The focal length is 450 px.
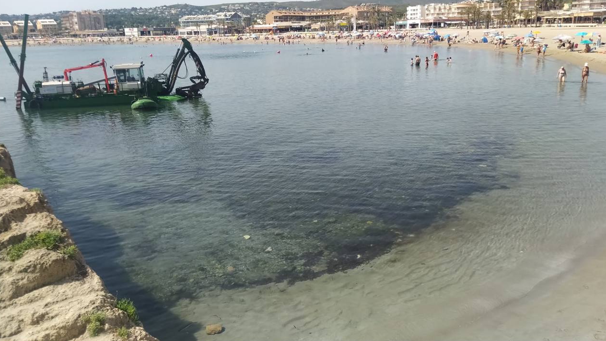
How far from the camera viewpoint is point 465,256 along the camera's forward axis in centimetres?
1316

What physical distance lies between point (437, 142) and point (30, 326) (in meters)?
21.5

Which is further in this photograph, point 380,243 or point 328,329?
point 380,243

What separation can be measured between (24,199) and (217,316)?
5.99 m

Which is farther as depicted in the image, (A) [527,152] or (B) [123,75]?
(B) [123,75]

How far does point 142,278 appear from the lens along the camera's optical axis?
494 inches

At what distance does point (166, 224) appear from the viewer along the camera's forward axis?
51.8ft

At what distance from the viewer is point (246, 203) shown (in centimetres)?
1743

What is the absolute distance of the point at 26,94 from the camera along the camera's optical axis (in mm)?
41999

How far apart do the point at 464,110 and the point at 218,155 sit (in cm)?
1970

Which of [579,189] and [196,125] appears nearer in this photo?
[579,189]

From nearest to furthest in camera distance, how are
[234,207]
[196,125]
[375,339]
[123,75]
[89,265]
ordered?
[375,339] < [89,265] < [234,207] < [196,125] < [123,75]

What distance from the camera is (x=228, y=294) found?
1173 cm

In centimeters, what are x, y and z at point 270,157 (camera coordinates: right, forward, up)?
(-171, 2327, 66)

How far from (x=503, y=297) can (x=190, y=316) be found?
25.5 feet

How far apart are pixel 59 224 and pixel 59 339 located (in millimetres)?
4276

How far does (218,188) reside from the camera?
19211 millimetres

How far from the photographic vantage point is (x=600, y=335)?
9.45 m

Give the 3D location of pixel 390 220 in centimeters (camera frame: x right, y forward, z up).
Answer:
(305, 1565, -174)

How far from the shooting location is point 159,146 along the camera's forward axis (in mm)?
27098

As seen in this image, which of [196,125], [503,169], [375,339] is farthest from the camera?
[196,125]

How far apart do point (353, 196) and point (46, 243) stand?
1107 cm

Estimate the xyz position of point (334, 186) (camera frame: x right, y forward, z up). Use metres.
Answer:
(1.32, 18.84, -0.68)
